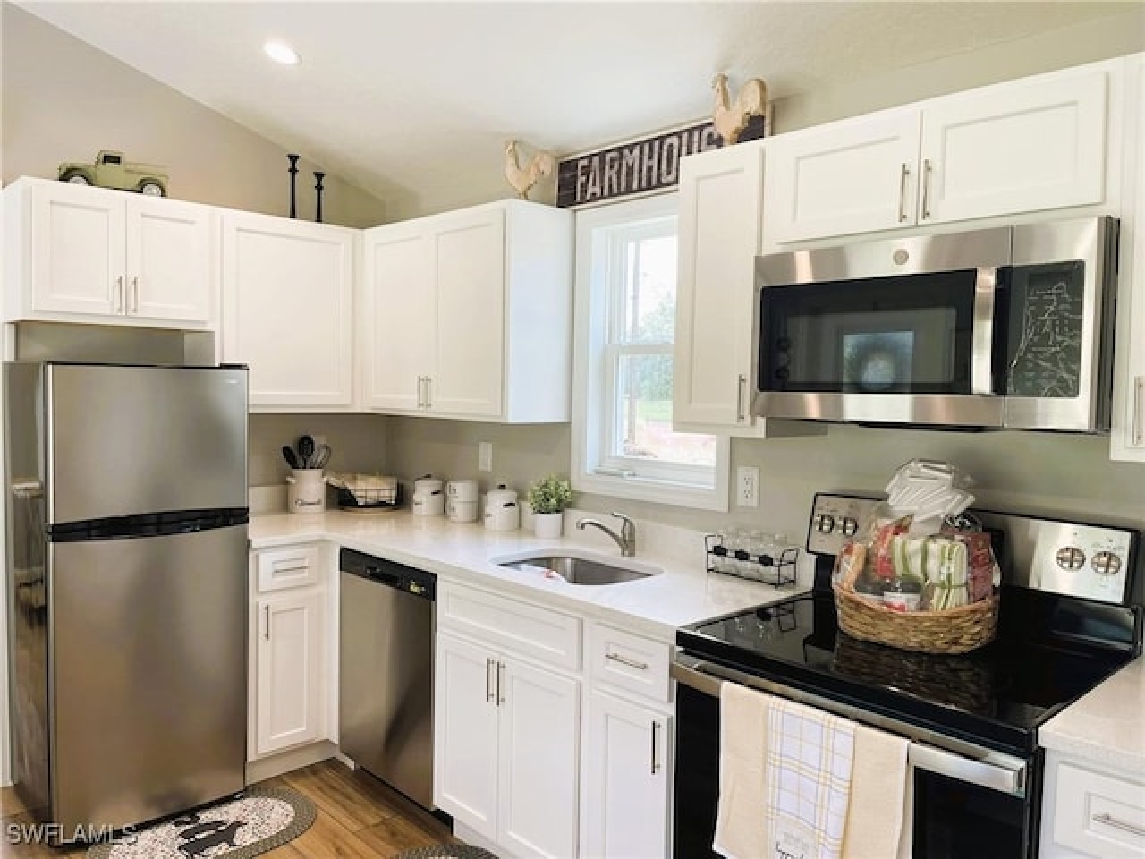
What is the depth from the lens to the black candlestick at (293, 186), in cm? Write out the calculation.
Edges: (293, 153), (293, 219)
Real size parallel to the image plane ≈ 28.8 cm
Apparent size = 219 - 153 = 66 px
Focal length ≈ 840 px
Depth = focal length × real size / apparent size = 840 × 28.8 / 66 = 366.5 cm
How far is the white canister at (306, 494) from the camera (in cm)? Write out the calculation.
Edges: (306, 469), (306, 513)
Real size parallel to the image plane ≈ 19.5 cm
Apparent size = 513 - 469 = 44 px
Depth = focal length × real size / apparent size = 840 × 19.5 / 44 = 372.3 cm
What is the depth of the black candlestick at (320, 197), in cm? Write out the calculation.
Edges: (319, 170), (319, 223)
Real size parallel to the image plane ≈ 23.6 cm
Apparent size = 223 - 170 = 53 px
Depth = focal length × real size / apparent size = 840 × 23.6 / 53 = 374.0 cm
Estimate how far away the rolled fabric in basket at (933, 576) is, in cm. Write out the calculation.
Edges: (893, 568), (969, 568)
Real size parallel to the image plane ≈ 16.9 cm
Apparent size = 969 - 893 = 76 px
Depth = focal length × real size / apparent size = 840 × 16.9 / 76 = 186.8 cm
